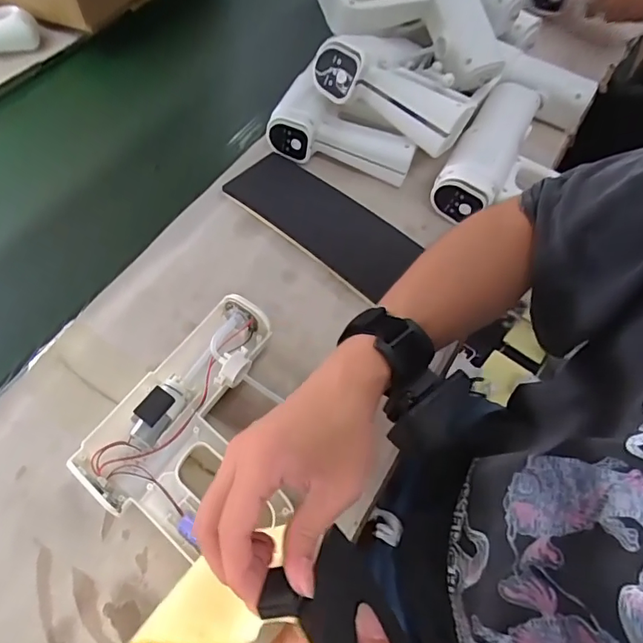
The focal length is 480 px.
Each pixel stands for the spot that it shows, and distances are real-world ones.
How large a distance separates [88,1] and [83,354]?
0.582m

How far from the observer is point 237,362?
429 millimetres

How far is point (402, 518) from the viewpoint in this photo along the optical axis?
538mm

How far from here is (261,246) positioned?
54.0 cm

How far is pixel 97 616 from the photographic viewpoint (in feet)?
1.148

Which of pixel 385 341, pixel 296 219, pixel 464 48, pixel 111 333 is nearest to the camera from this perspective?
pixel 385 341

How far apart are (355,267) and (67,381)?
0.315 meters

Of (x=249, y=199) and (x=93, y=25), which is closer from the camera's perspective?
(x=249, y=199)

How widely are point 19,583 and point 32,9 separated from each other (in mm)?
846

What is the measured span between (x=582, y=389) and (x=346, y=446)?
257mm

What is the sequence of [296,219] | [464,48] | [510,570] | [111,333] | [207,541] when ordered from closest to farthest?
[207,541]
[510,570]
[111,333]
[296,219]
[464,48]

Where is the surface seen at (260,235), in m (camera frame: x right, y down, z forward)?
(-0.074, -0.098, 0.548)

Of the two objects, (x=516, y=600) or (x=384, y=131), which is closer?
(x=516, y=600)

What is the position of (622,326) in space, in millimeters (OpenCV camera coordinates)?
(198, 3, 353)

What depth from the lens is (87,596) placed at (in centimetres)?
35.7

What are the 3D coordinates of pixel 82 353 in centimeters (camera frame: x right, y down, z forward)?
(-24.1, 3.2, 45.5)

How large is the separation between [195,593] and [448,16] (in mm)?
725

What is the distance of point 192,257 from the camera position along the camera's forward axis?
52.0 cm

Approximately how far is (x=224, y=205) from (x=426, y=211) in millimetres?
245

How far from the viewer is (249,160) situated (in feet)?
2.038

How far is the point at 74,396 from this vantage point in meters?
0.431

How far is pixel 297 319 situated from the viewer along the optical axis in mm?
515

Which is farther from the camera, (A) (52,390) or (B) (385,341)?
(A) (52,390)
